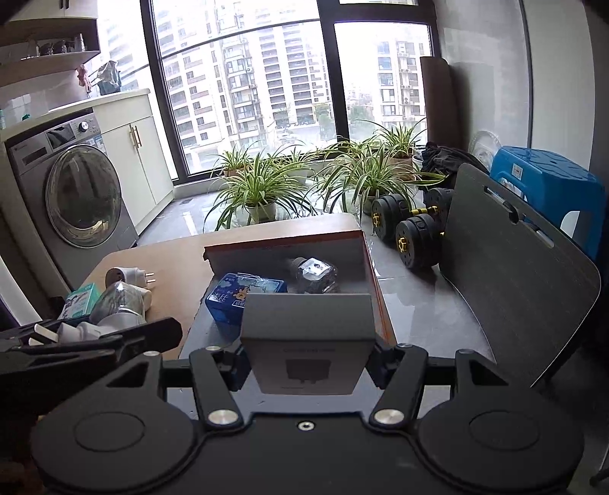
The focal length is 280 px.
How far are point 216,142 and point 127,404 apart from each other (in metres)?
2.06

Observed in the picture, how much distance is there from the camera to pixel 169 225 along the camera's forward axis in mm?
1567

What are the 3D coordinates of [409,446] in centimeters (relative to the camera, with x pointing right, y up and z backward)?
(2.1, -3.6, -4.6)

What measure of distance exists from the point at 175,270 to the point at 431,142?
136.9 cm

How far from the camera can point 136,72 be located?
140.5 cm

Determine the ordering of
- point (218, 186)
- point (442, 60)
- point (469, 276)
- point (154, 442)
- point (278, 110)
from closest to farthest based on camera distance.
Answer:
point (154, 442), point (469, 276), point (442, 60), point (278, 110), point (218, 186)

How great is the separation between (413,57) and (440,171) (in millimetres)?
966

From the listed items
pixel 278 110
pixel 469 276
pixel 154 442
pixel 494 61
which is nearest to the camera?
pixel 154 442

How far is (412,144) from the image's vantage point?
56.51 inches

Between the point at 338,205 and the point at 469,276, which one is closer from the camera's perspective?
the point at 469,276

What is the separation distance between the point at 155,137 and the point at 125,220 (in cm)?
72.8

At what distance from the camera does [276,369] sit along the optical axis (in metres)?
0.11

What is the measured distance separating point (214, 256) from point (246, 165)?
1405mm

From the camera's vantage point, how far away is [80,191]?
3.069 ft

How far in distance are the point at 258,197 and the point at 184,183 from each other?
40.80 inches

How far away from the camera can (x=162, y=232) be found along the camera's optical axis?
151.7 centimetres

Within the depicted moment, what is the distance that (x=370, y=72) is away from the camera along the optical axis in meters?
1.47

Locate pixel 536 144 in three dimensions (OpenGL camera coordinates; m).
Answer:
(0.902, 0.485, -0.761)

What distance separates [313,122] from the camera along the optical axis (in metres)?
1.71

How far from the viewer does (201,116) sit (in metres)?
1.68

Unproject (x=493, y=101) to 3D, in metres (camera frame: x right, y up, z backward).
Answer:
(0.889, 0.790, -0.955)

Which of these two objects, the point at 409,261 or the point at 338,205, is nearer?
the point at 409,261

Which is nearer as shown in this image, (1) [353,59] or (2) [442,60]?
(2) [442,60]
